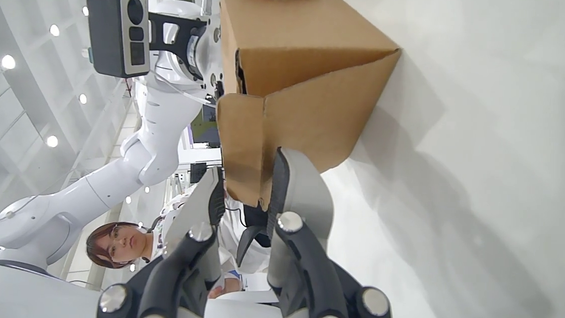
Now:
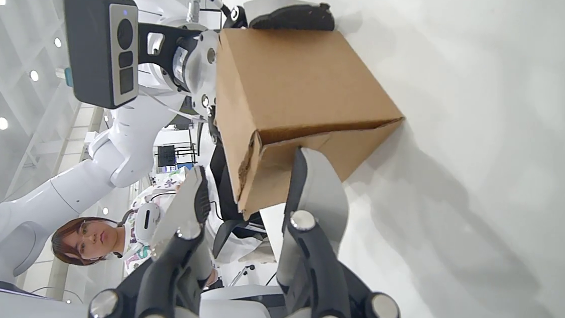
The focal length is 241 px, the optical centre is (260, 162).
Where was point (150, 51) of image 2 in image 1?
[166, 41]
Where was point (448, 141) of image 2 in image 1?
[438, 60]
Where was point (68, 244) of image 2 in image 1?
[100, 247]
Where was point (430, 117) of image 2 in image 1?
[420, 42]
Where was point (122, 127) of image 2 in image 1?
[149, 125]
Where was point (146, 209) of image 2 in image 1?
[172, 216]
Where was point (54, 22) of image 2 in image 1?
hidden
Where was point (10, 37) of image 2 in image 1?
[63, 64]
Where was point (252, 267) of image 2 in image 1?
hidden
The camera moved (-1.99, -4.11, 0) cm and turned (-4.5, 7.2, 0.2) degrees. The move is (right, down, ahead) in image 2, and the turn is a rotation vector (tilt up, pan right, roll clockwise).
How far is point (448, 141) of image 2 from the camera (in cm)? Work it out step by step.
In image 1: (438, 60)
Lens distortion: too large to triangulate
Estimated depth ≈ 10.0 cm
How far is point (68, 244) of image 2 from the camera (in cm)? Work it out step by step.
In image 1: (100, 247)
Lens distortion: too large to triangulate
Estimated depth ≈ 79.6 cm
